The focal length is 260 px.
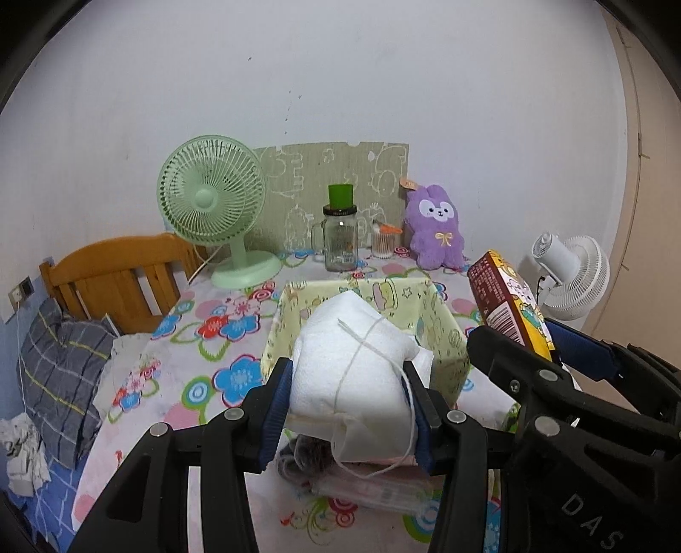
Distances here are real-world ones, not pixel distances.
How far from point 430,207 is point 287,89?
45.7cm

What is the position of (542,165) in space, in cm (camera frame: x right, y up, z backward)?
(64.2, 42.5, -58.0)

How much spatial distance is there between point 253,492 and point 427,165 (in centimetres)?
73.9

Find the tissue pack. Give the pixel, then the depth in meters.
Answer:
(507,302), 0.103 meters

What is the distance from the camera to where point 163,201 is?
38.5 centimetres

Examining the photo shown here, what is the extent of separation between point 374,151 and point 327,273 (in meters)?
0.33

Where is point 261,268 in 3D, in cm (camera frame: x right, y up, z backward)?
(-18.4, 6.5, -56.9)

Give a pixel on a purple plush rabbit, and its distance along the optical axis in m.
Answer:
(434, 230), 0.562 m

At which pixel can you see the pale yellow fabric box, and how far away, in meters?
(447, 336), 0.270 meters

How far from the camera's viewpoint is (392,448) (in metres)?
0.08

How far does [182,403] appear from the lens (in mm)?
283

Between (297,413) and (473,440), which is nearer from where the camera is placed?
(473,440)

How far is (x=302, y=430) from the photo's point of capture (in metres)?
0.11

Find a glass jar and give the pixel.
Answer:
[341,243]

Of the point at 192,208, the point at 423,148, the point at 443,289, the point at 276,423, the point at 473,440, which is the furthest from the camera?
the point at 423,148

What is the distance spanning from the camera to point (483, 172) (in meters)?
0.60

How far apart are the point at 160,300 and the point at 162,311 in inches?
1.82

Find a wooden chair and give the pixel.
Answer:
[115, 277]

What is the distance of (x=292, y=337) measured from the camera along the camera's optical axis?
1.047 ft

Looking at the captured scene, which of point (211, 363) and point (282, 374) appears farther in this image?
point (211, 363)

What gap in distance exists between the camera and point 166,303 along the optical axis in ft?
2.35

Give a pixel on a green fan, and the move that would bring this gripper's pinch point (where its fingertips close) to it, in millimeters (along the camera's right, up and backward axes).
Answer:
(213,209), offset (-227, 190, -270)

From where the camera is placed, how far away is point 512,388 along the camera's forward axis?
0.07 meters
